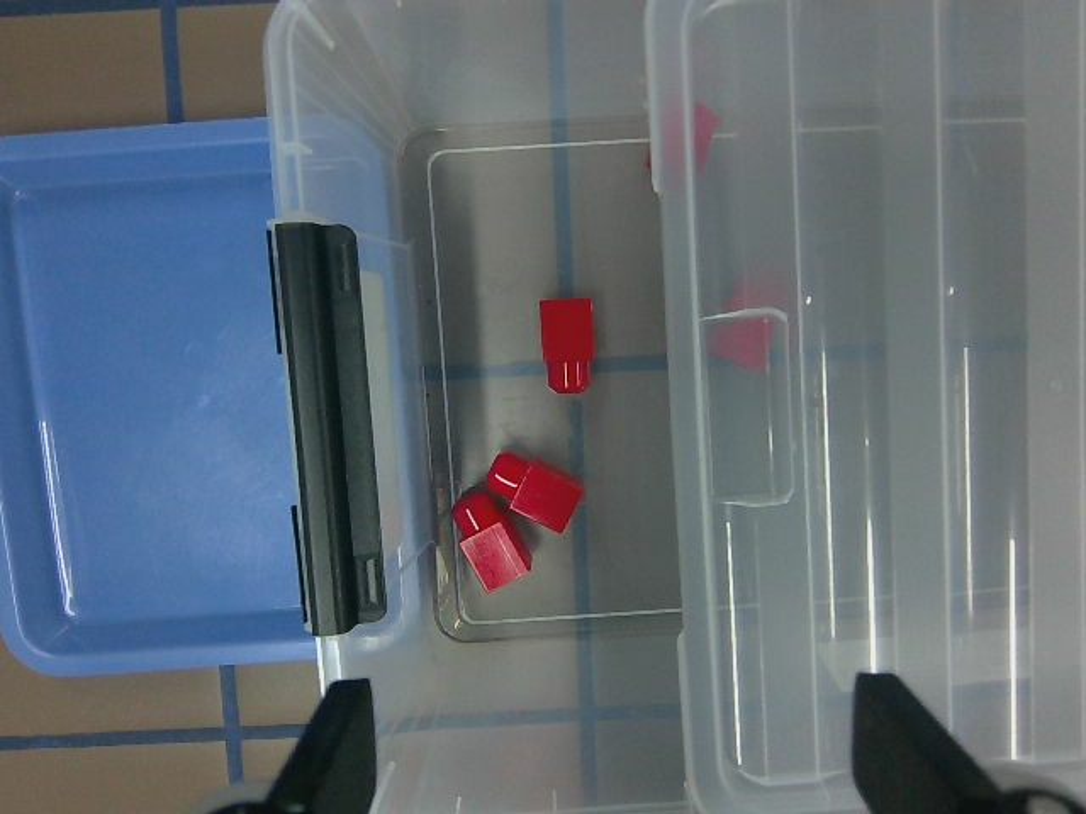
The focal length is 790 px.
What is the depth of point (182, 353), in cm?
49.8
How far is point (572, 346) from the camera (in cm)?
46.5
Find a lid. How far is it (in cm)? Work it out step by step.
Pixel: (148, 475)
Endpoints: (118, 129), (159, 667)
Size in the image = sqrt((159 - 118)^2 + (667 - 129)^2) = 540 px
Real size: about 33.0 cm
Depth = focal length * real size / size in the image = 790 * 33.0 / 540 = 48.3 cm
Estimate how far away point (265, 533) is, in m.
0.510
